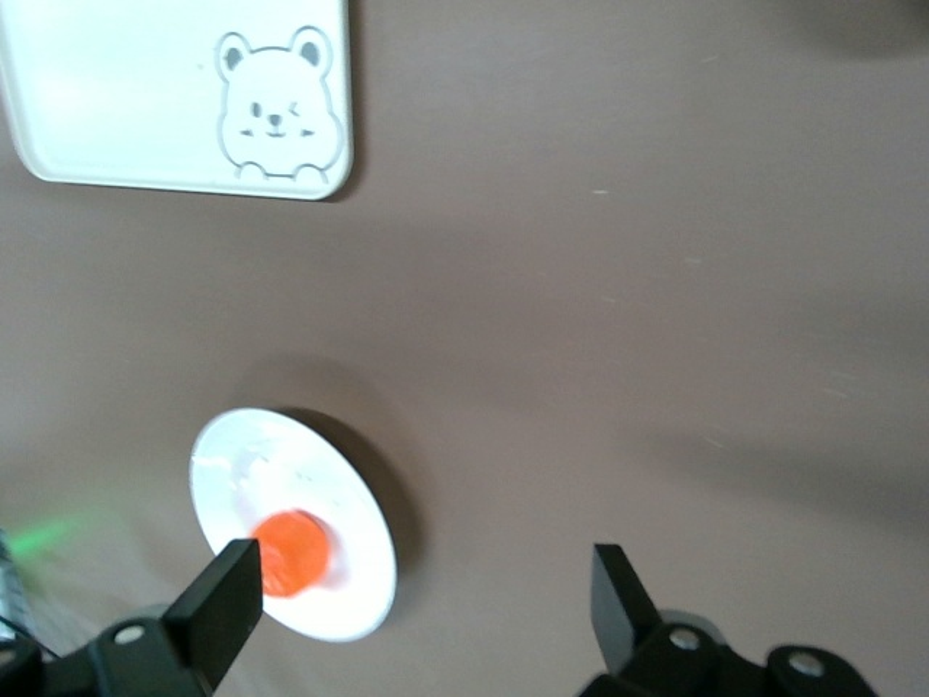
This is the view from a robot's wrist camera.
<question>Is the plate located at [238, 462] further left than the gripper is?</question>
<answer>yes</answer>
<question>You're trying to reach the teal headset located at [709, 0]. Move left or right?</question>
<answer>I'd need a view that shows the teal headset, and this one doesn't.</answer>
